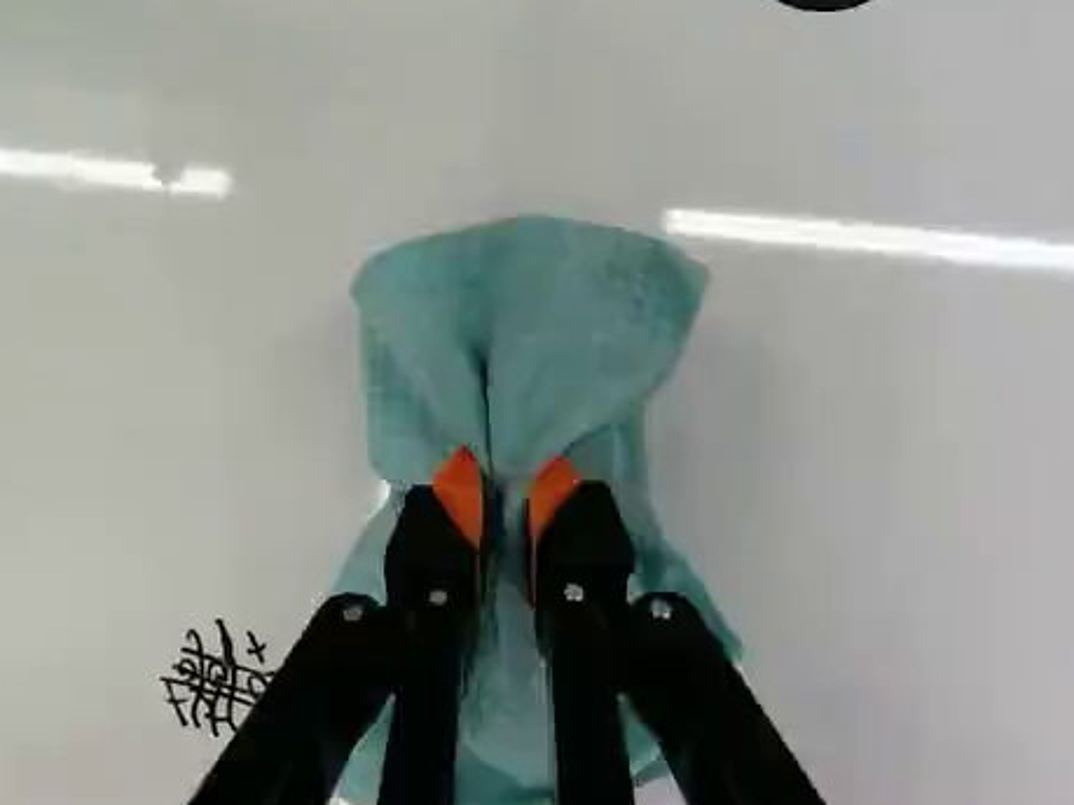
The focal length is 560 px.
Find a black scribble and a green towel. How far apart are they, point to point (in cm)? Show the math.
Black scribble: pixel (211, 689), depth ≈ 24.0 cm
Green towel: pixel (518, 338), depth ≈ 17.5 cm
Difference across the image ≈ 19.9 cm
Depth difference = 24.0 - 17.5 = 6.5 cm
Straight-line distance = sqrt(difference across the image^2 + depth difference^2) = sqrt(19.9^2 + 6.5^2) = 20.9 cm
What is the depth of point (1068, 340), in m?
0.250
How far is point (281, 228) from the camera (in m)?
0.262
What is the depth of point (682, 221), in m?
0.259
